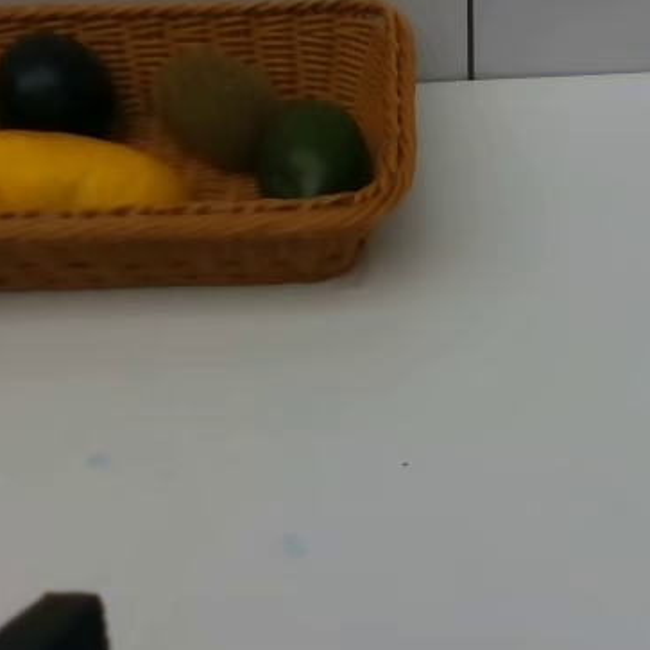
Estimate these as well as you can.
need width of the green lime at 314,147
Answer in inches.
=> The green lime at 314,147: about 2.1 in.
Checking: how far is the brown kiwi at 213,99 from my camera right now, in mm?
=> Roughly 548 mm from the viewpoint.
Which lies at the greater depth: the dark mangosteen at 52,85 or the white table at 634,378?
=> The farther one is the dark mangosteen.
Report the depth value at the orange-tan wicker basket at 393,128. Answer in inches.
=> Around 19.5 in.
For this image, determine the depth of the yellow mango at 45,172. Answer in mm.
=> Estimated at 488 mm.
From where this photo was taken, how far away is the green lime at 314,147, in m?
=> That's 0.498 m.
